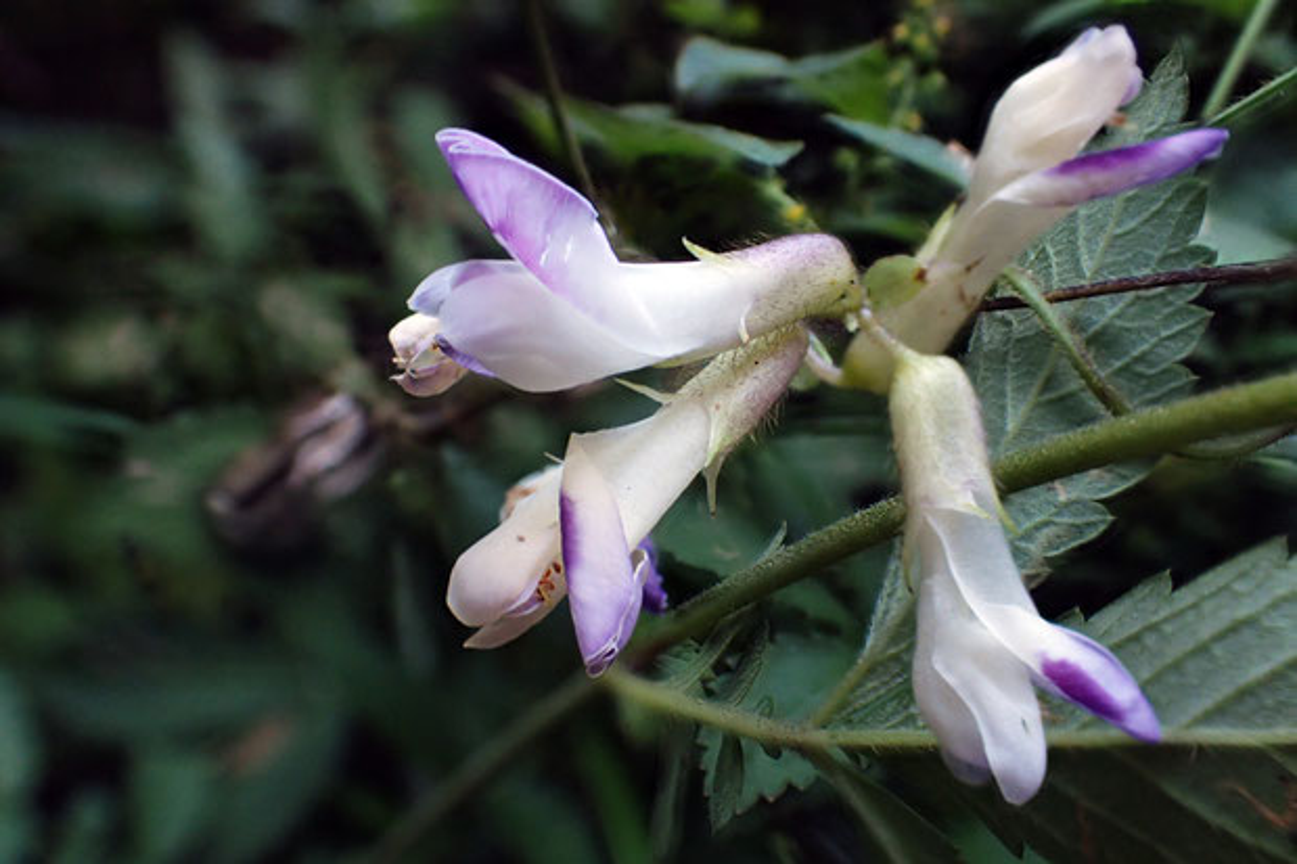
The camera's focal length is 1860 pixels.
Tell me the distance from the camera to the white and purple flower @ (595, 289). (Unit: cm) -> 7 cm.
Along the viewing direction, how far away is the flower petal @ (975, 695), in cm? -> 7 cm.
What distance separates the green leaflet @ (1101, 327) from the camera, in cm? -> 9 cm.
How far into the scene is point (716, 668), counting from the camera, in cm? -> 9 cm.
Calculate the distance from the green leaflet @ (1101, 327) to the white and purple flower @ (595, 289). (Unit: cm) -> 3 cm.
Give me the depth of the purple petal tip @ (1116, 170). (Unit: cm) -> 7 cm.
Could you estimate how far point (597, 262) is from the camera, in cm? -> 7 cm.
